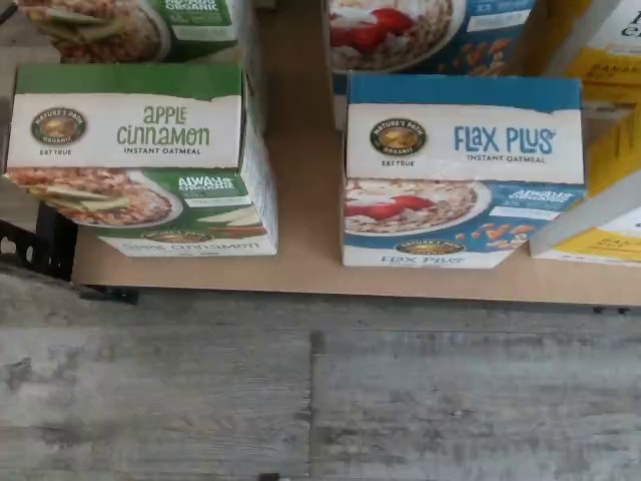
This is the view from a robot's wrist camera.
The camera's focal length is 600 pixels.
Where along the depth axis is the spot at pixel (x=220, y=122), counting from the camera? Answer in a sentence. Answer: Seen from the camera, the spot at pixel (x=220, y=122) lies at a depth of 32.4 centimeters.
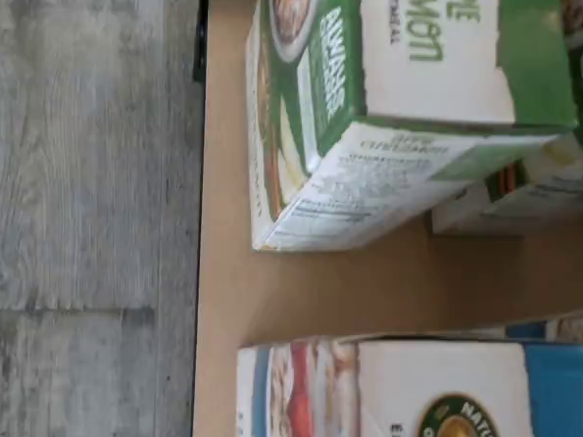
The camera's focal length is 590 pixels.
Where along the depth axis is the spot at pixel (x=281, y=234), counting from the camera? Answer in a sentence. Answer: Seen from the camera, the spot at pixel (x=281, y=234) lies at a depth of 29.1 centimeters.
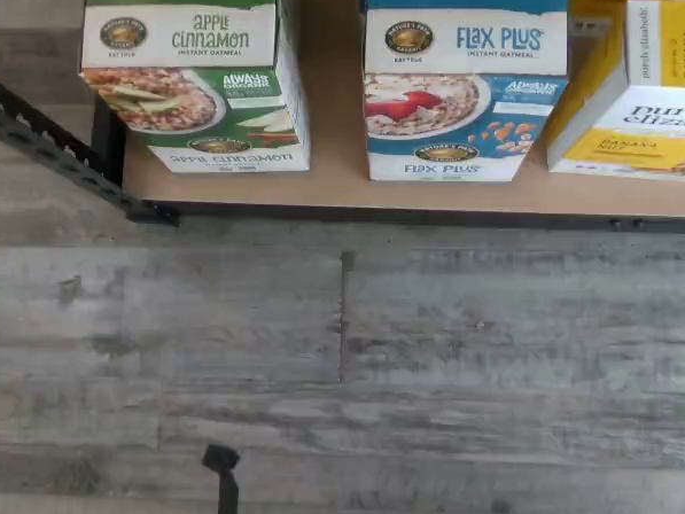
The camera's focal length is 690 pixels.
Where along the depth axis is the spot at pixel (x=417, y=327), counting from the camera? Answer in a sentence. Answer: Seen from the camera, the spot at pixel (x=417, y=327) lies at a depth of 68.5 centimeters.
